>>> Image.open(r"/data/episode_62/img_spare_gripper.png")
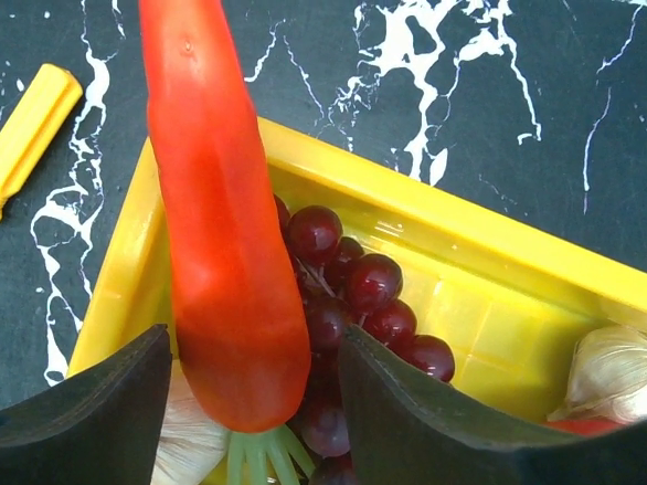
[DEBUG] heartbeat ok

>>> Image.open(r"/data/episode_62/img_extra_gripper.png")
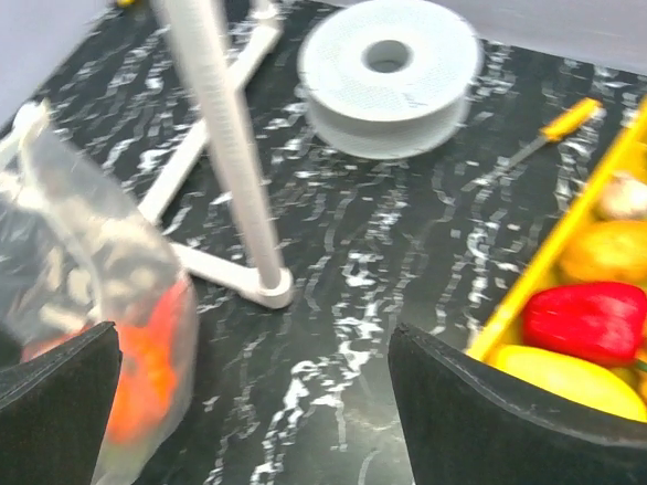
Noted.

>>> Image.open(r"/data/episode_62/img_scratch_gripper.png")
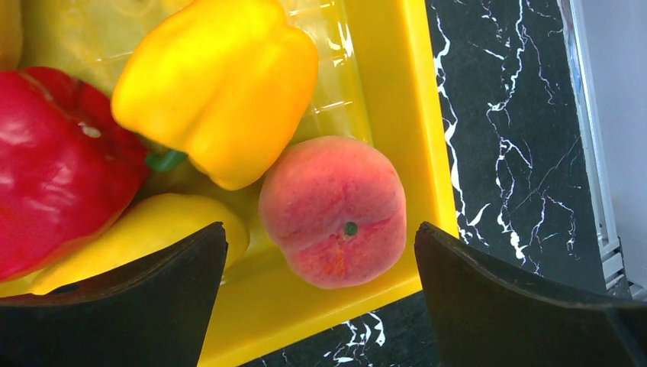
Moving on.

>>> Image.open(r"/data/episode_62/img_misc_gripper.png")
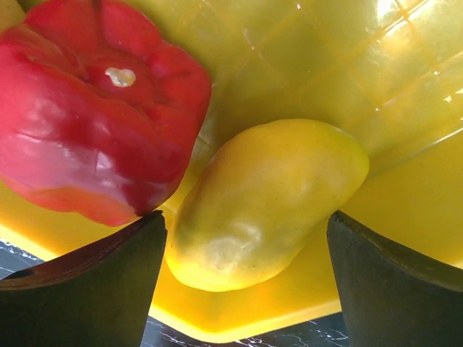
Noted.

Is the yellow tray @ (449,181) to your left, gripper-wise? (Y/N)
N
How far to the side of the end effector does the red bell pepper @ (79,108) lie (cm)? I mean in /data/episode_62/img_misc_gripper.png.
Around 4.8 cm to the left.
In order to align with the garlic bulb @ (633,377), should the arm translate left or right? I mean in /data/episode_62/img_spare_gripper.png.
My answer: right.
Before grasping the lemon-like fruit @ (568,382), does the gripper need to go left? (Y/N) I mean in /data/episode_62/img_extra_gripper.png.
N
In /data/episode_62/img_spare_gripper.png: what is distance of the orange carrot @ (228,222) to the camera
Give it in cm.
Estimated at 11.4 cm.
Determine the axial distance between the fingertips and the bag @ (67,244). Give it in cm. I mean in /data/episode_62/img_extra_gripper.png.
Around 10.6 cm forward.
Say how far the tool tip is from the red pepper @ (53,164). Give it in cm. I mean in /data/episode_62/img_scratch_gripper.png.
Something like 10.5 cm.
